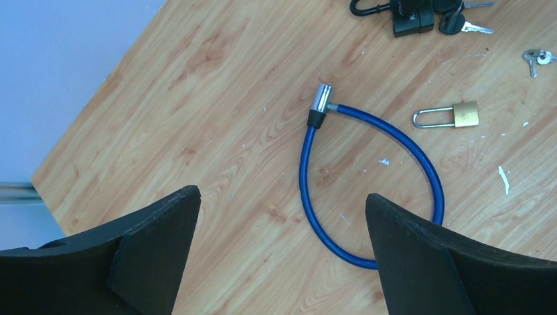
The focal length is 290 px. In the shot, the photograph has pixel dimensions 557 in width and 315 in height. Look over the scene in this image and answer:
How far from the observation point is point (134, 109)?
0.525 metres

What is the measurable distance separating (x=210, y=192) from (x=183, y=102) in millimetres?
161

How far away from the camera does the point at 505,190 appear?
33.6 centimetres

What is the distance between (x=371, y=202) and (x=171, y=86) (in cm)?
45.7

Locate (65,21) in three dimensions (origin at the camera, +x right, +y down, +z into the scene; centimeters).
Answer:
(-32.5, -20.9, 44.4)

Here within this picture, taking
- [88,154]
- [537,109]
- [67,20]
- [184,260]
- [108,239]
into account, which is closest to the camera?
[108,239]

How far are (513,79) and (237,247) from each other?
16.85 inches

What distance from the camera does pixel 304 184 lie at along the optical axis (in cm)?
40.0

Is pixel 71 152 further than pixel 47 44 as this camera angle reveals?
Yes

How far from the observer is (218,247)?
442 millimetres

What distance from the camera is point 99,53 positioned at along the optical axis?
1.690 feet

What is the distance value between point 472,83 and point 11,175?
2.597 feet

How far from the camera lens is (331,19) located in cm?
42.9

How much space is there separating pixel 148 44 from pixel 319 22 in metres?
0.316

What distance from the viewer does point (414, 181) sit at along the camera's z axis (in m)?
0.368

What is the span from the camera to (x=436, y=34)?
38.1 cm

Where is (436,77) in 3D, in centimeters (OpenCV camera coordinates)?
(20.8, -10.4, 37.4)

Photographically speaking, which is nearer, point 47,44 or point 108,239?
point 108,239

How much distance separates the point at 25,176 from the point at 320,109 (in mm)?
599

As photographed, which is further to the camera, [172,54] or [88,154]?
[88,154]

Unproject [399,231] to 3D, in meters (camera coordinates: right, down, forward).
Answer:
(0.044, 0.027, 0.104)

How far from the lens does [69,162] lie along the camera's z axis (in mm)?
558

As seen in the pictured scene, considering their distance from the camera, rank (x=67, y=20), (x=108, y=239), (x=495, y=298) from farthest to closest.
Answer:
(x=67, y=20)
(x=108, y=239)
(x=495, y=298)
